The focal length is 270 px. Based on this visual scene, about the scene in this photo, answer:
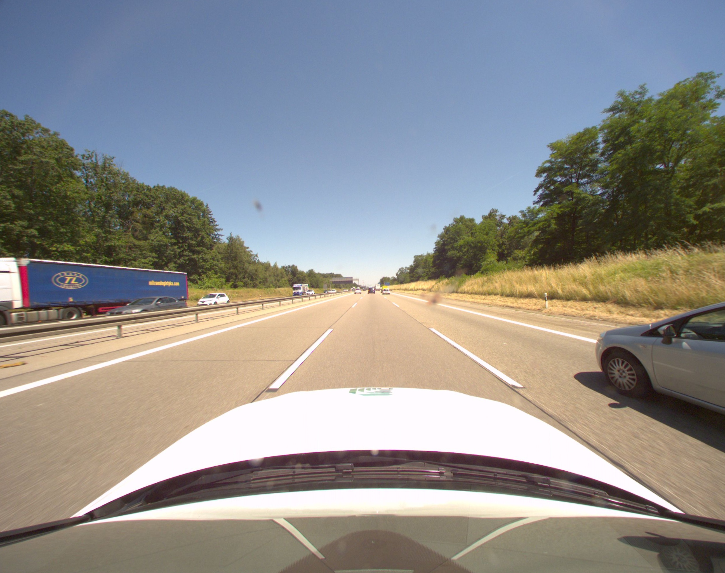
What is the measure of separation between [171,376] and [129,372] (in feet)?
3.10

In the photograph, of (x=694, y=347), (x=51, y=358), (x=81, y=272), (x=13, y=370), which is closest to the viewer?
(x=694, y=347)

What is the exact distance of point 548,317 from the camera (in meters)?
13.0

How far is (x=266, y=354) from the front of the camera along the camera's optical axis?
6270 mm

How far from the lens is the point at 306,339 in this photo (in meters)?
8.20

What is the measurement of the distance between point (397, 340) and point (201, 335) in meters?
6.57

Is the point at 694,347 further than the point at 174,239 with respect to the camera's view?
No

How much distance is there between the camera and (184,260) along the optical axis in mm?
57750

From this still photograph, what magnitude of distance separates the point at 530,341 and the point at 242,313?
16.1 meters

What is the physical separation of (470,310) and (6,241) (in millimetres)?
53278

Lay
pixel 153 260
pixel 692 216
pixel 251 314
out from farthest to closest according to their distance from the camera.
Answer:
pixel 153 260, pixel 692 216, pixel 251 314

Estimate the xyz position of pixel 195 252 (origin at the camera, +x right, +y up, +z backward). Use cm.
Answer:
(-4397, 809, -6951)

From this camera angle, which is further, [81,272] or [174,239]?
[174,239]

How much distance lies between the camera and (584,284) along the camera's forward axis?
53.0 ft

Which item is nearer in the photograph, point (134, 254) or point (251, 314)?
point (251, 314)

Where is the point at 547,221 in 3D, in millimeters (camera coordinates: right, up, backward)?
(20035, 6950, -30253)

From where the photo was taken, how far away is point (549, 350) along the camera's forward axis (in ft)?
20.8

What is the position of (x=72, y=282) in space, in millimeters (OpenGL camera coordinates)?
(-19670, 134, -18092)

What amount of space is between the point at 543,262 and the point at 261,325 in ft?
121

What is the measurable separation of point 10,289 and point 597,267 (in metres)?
33.7

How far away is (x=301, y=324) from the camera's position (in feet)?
37.4

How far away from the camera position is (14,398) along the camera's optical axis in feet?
12.7

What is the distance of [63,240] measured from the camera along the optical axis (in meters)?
37.7
